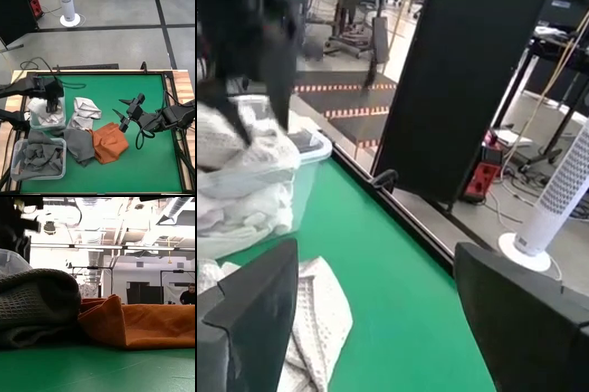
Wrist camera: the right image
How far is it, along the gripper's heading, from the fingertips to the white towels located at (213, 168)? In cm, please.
about 31.5 centimetres

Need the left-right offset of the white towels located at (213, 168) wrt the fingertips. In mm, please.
170 millimetres left

